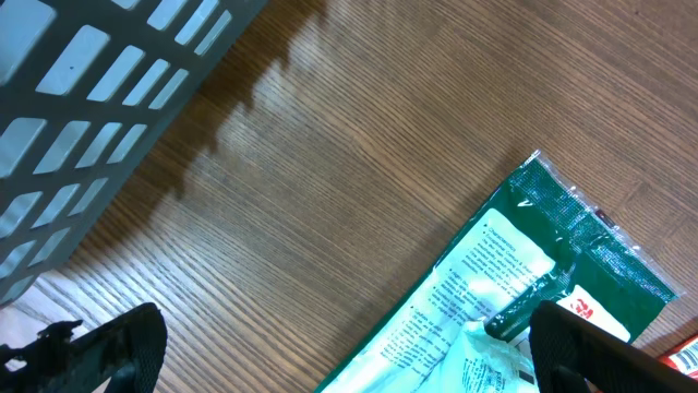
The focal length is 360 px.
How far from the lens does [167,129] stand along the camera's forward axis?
238mm

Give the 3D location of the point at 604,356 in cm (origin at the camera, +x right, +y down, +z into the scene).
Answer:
(5.0, 3.1, 6.9)

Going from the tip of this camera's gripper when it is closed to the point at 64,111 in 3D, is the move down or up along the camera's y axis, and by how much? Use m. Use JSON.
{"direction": "up", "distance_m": 0.065}

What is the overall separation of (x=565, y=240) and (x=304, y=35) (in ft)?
0.693

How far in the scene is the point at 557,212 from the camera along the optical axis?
0.219 meters

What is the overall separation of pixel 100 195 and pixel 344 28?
181mm

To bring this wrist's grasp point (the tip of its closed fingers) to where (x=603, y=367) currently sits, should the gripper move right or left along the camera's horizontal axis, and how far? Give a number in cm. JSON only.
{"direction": "right", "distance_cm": 5.0}

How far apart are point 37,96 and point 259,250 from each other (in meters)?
0.152

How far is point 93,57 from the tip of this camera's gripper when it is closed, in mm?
123

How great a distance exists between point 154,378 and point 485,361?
0.169 m

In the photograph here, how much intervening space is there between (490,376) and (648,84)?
20.7 centimetres

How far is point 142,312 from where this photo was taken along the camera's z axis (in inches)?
3.33

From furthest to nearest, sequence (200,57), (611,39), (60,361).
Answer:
(611,39) > (200,57) > (60,361)

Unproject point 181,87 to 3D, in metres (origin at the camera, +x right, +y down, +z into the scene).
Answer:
(-0.093, -0.060, 0.195)

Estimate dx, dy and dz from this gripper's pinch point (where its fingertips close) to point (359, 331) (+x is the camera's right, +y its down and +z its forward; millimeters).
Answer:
(7, 59, 149)

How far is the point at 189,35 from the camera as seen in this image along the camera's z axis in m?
0.163

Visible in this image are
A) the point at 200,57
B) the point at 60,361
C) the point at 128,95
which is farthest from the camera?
the point at 200,57

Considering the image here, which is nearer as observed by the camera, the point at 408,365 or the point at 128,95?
the point at 128,95

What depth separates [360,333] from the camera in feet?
0.800

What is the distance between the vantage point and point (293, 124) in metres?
0.235

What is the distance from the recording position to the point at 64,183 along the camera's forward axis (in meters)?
0.162

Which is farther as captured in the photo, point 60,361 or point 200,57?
point 200,57

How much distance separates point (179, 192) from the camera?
24.1cm

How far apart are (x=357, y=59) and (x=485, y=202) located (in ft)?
0.405

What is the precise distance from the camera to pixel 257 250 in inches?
9.54

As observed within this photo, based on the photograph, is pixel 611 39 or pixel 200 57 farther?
pixel 611 39

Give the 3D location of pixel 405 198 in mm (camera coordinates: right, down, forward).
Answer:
(36, 1, 235)
